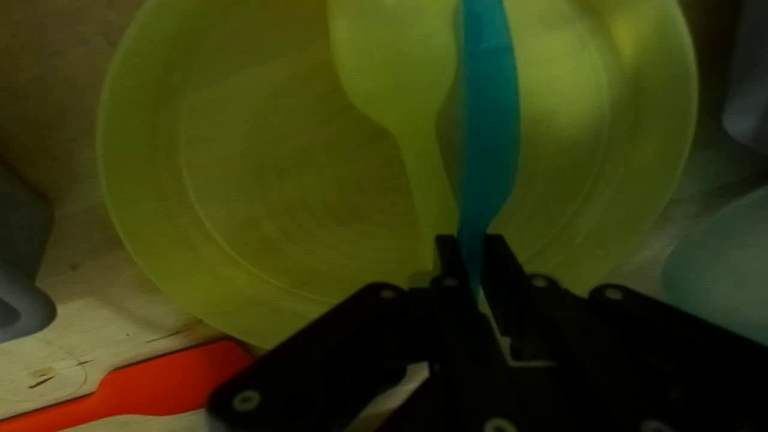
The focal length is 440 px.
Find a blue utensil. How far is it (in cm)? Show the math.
Pixel: (488, 132)
Edges: (462, 146), (519, 146)
Span in the image = 519 - 462 = 57 px
Actual span ~ 2.0 cm
Distance from the camera = focal length * actual span / span in the image = 440 * 2.0 / 57 = 15.4 cm
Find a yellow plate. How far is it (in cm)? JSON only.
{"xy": [138, 156], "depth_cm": 14.0}
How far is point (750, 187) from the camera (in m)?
0.187
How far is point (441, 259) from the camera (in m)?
0.146
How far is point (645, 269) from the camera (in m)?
0.219
